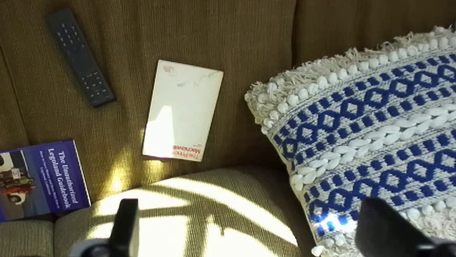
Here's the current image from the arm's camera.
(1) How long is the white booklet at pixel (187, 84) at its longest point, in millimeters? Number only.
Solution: 186
